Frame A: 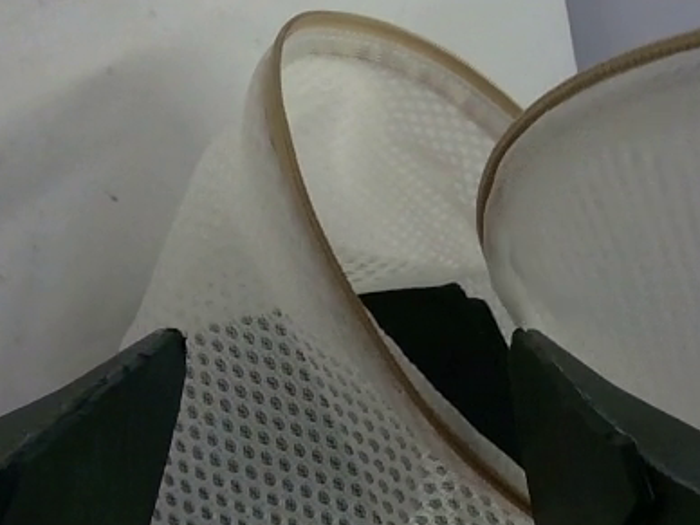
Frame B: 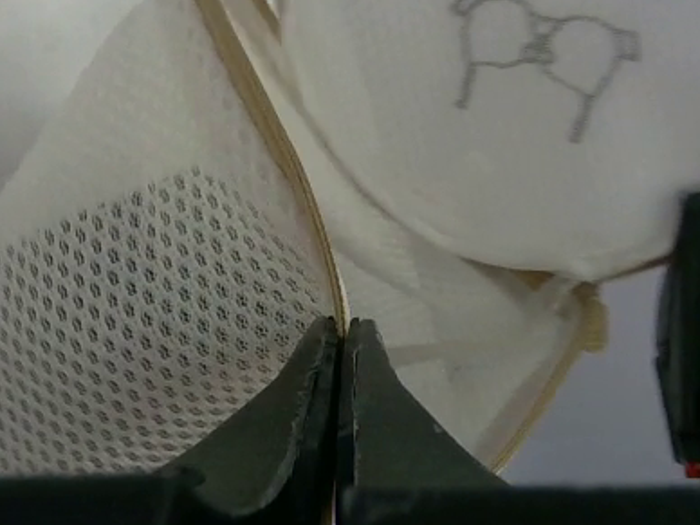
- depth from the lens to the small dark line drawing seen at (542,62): 19.2 cm
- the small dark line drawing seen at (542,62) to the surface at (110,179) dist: 11.9 cm
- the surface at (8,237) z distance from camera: 18.2 cm
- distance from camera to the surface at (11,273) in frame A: 21.2 cm
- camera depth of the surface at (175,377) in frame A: 13.6 cm
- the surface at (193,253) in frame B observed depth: 16.6 cm
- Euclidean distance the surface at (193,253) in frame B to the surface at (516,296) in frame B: 9.9 cm
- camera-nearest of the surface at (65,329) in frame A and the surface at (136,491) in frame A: the surface at (136,491) in frame A
